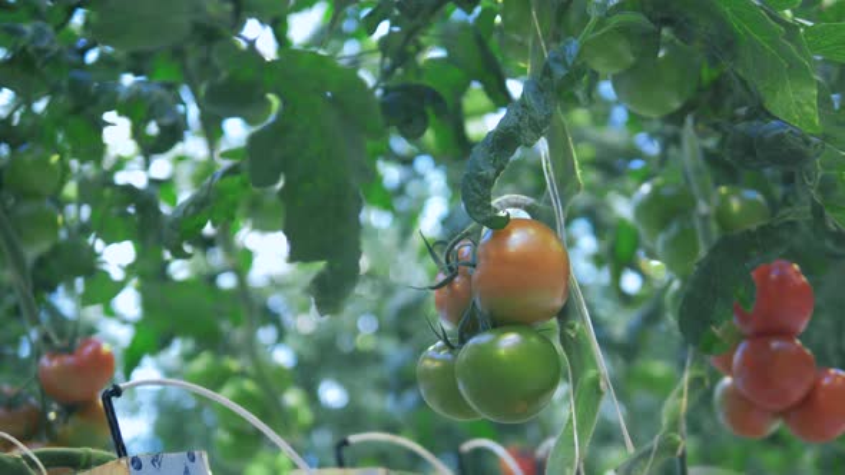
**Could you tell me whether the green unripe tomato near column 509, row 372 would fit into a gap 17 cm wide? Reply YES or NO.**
YES

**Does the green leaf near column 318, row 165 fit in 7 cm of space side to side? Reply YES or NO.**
NO

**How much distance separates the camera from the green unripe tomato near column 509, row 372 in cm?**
99

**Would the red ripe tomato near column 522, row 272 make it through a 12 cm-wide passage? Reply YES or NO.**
YES

